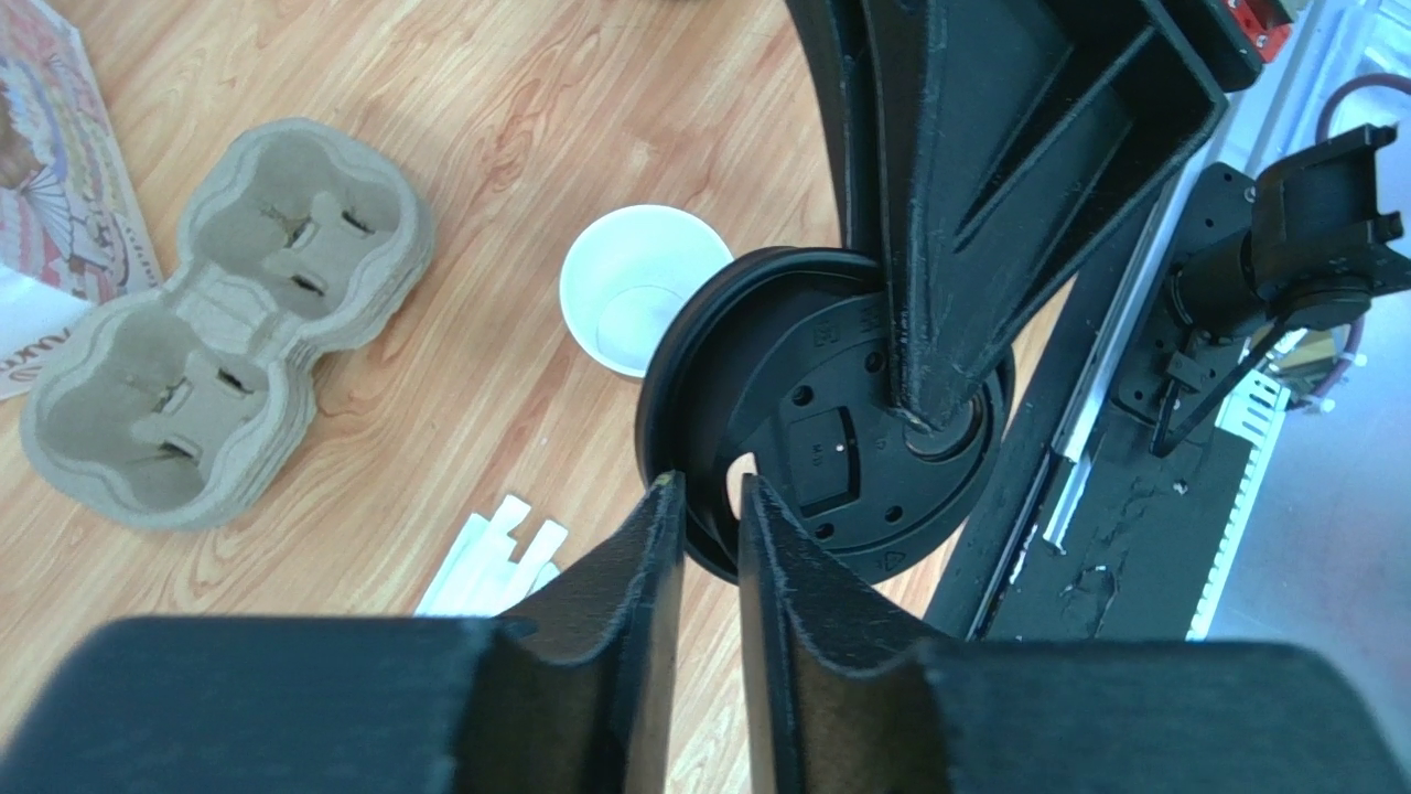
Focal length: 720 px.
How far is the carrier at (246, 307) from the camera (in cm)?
34.0
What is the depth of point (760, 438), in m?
0.15
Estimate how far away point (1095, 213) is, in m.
0.14
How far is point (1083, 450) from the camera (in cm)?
46.4
